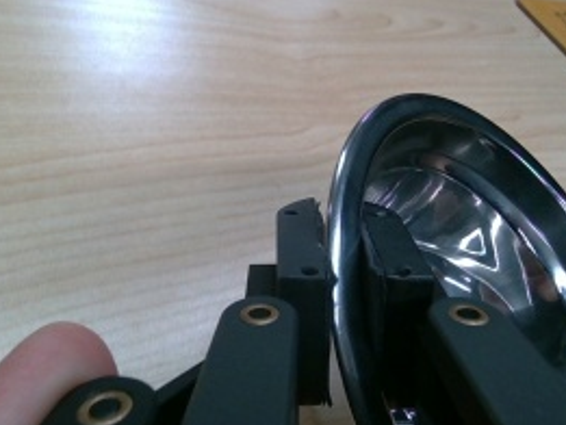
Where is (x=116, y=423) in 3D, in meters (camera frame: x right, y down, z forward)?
(-0.020, 0.025, 0.055)

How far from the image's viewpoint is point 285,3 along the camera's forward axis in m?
0.278

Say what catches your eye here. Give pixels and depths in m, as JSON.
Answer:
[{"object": "bowl", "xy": [486, 239], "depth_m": 0.169}]

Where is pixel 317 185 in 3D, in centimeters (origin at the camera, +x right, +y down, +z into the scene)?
(1.5, -1.2, 20.2)

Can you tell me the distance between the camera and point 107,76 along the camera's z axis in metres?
0.197

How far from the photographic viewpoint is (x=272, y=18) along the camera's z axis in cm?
26.4

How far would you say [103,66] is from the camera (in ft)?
0.656

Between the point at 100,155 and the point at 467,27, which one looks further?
the point at 467,27

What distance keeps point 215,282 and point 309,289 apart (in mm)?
87

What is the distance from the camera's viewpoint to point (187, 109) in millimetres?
201

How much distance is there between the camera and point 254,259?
17.1cm

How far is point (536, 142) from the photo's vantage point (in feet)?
0.936

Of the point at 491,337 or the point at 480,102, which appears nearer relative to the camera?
the point at 491,337

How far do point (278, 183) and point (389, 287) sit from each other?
12.2 cm

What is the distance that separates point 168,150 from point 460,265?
0.392ft

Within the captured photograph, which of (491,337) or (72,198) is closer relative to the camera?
(491,337)

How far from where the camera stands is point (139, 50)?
212 millimetres

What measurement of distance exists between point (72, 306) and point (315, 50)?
0.611 ft
